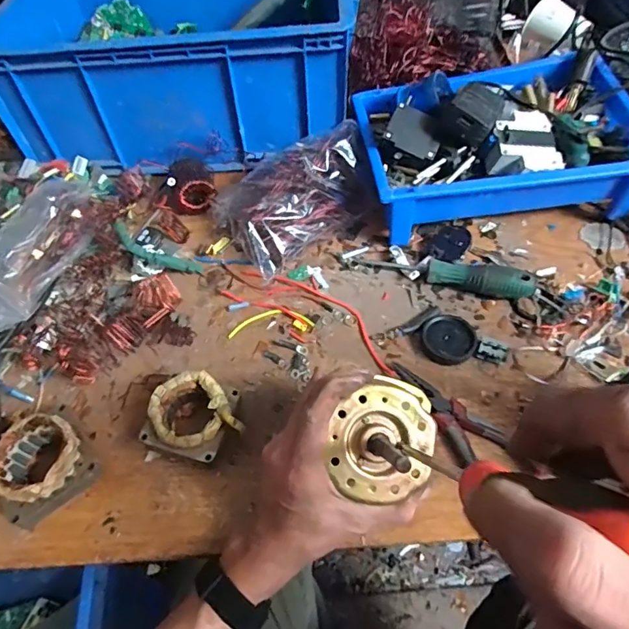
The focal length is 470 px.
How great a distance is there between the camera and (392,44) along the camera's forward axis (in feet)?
2.11

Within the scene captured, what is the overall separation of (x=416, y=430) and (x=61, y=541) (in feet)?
1.06

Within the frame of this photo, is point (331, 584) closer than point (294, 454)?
No

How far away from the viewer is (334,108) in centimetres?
60.4

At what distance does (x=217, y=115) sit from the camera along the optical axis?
608 millimetres

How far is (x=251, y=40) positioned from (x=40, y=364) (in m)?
0.43

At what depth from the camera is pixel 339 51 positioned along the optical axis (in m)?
0.55

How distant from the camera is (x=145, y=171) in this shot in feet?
2.04

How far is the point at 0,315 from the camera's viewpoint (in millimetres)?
458

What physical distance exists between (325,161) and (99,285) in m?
0.32

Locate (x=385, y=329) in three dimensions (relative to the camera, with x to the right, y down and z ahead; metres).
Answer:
(0.075, 0.016, 0.516)

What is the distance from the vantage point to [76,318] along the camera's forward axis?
1.613 feet

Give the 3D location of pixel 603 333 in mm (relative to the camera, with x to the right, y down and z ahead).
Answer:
(292, 19, 502)

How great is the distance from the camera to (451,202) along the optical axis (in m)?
0.54

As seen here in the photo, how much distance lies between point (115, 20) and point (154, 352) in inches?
23.43

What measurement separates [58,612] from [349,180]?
3.174 ft

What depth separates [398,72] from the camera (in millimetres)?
630

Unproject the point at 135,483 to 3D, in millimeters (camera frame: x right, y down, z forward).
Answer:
(-167, 157, 435)

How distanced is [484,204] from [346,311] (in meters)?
0.20

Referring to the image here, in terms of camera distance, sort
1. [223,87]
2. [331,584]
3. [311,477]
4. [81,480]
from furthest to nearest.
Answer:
[331,584] > [223,87] > [81,480] > [311,477]

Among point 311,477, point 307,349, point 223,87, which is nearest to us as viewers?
point 311,477

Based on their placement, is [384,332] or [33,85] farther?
[33,85]
